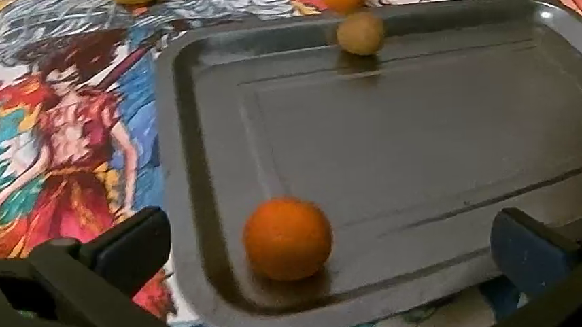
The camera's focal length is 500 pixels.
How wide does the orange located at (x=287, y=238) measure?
Around 3.5 cm
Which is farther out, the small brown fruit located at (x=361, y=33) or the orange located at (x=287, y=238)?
The small brown fruit
